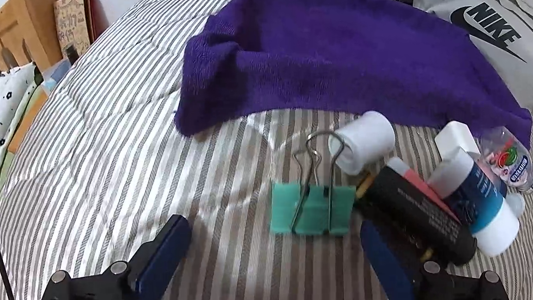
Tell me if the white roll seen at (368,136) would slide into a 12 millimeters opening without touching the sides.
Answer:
No.
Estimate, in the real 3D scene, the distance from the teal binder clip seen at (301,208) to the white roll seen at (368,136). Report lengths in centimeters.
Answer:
5.3 centimeters.
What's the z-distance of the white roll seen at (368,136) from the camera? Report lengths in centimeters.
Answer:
12.3 centimeters.
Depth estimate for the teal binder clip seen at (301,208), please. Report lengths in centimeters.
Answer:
11.2 centimeters.
